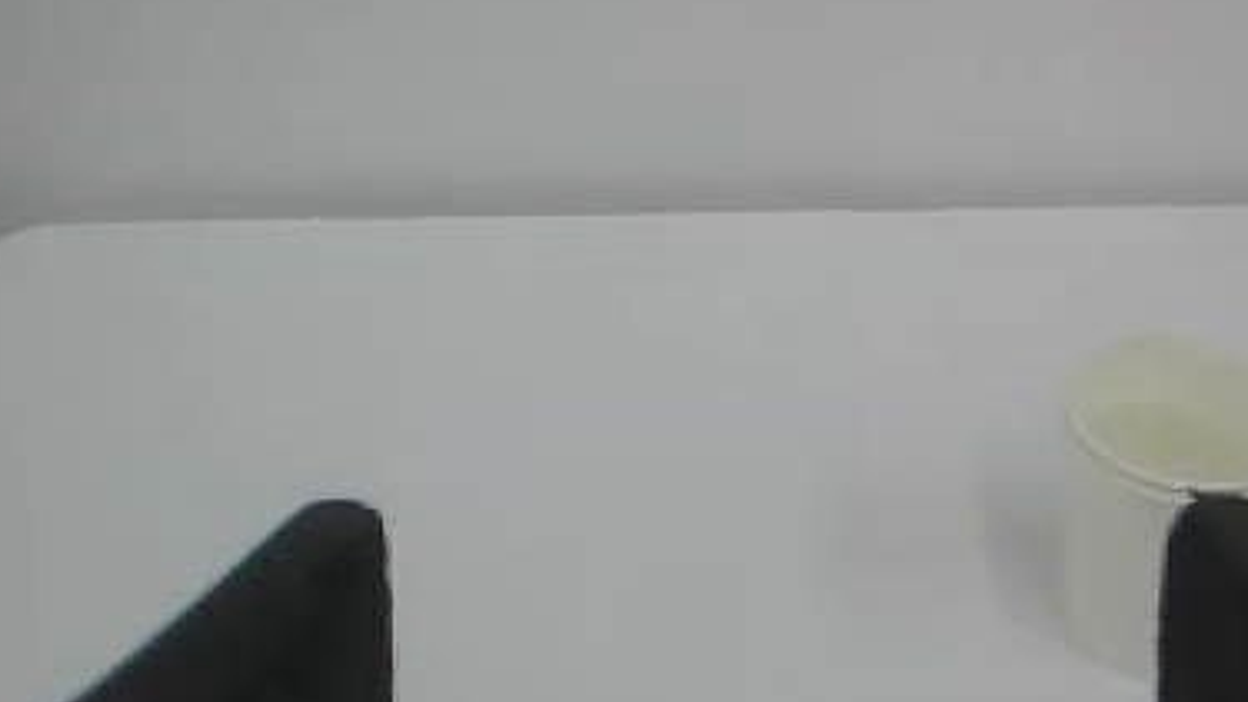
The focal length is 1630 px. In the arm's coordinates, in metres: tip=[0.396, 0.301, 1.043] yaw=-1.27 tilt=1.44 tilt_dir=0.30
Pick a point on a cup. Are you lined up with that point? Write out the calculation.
Cup: pixel (1169, 417)
Where the gripper would land if lowered vertically: below the image
Error right in the image ~ 0.137 m
Error up in the image ~ 0.327 m
Image right, in the arm's axes = (cos(yaw), sin(yaw)) = (cos(-1.27), sin(-1.27)) = (0.296, -0.955)
Image up, in the arm's axes = (-sin(yaw), cos(yaw)) = (0.955, 0.296)
Move = error right * image right + error up * image up = 0.137 * (0.296, -0.955) + 0.327 * (0.955, 0.296) = (0.353, -0.034) m
Goal = tip + move = (0.396, 0.301) + (0.353, -0.034) = (0.749, 0.267) m
Length of the move = sqrt(0.353**2 + (-0.034)**2) = 0.355 m
Lined up (within 0.02 m)? 0.355 >= 0.02, so no
